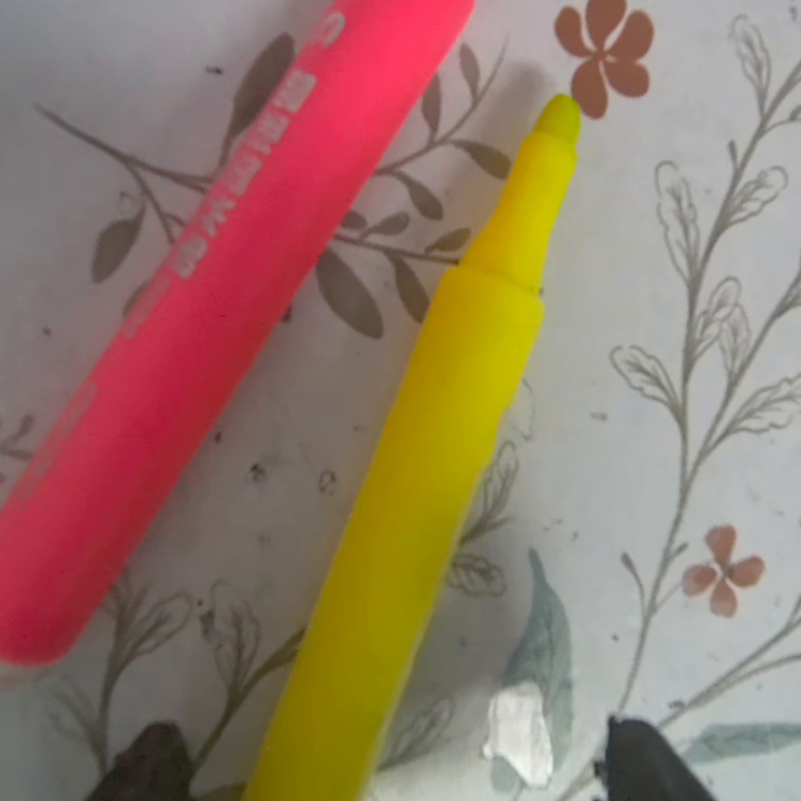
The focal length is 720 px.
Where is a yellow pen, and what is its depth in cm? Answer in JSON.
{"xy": [415, 494], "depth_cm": 9.1}
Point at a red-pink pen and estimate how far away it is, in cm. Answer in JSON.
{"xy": [284, 214], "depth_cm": 8.6}
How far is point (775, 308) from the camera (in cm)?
11.7
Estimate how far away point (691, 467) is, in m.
0.116
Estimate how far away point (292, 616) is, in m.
0.102
